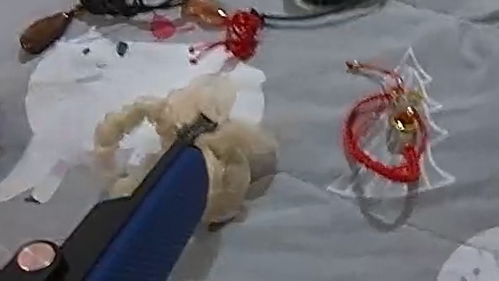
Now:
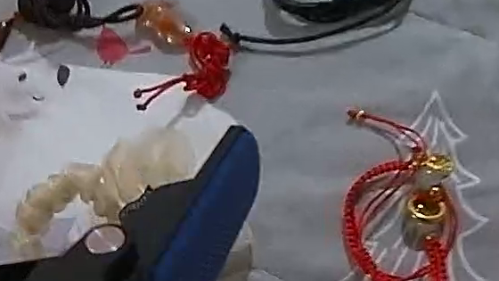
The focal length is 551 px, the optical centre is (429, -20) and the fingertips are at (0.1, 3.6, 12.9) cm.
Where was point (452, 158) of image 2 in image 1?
[422, 92]
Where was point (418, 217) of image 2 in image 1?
[399, 129]
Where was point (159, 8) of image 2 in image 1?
out of view
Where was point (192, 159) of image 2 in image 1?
[232, 97]
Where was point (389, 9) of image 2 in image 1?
out of view
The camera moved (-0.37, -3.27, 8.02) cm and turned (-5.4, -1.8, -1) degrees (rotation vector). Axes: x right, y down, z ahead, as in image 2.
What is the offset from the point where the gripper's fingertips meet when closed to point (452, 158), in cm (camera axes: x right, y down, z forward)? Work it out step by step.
In image 1: (422, 92)
Lens distortion: small
Corrected for the turn = (422, 92) rotated by (5.4, 1.8, 1) degrees = (438, 39)
Shift in y = 39 - 158 = -119 px
Pixels from centre = 39 - (-20) = 59 px
Depth = (focal length * move down - pixels from centre * move ahead) / shift = (551 * (-3.27) - 59 * 8.02) / (-119) = (-1801.77 - 473.18) / (-119) = -2274.95 / (-119) = 19.1 cm
Right of the camera: about 0.8 cm
Down from the camera: about 6.4 cm
From the fingertips = (right, down, depth) - fingertips = (0.8, 6.4, 19.1) - (0.1, 3.6, 12.9) = (0.7, 2.8, 6.2) cm
If I closed now, would that point be between the fingertips? no
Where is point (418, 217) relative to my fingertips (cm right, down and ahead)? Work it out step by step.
In image 1: (399, 129)
Lens distortion: too large to triangulate
Depth by eye: about 16.4 cm
Right of the camera: about -0.3 cm
Down from the camera: about 7.6 cm
From the fingertips = (right, down, depth) - fingertips = (-0.3, 7.6, 16.4) - (0.1, 3.6, 12.9) = (-0.4, 4.0, 3.5) cm
If I closed now, would that point be between the fingertips? no
